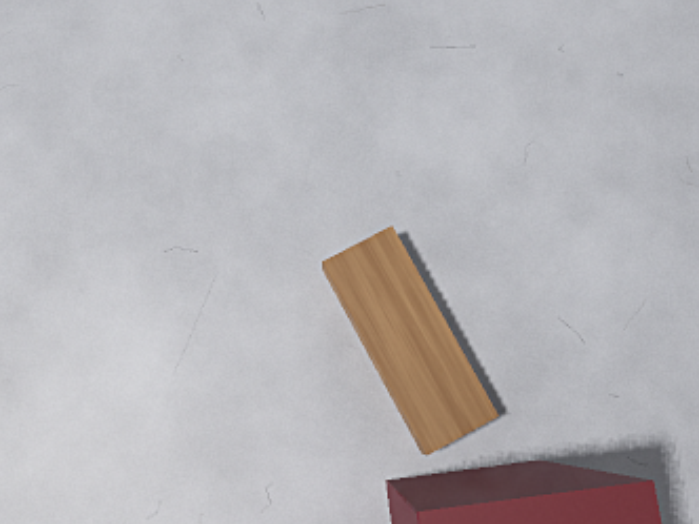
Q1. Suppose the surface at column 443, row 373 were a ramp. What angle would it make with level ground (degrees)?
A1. Roughly 0°

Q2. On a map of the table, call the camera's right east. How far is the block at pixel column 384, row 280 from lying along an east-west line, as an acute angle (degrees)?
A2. Roughly 62°

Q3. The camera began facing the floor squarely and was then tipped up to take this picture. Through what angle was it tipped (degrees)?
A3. Roughly 12°

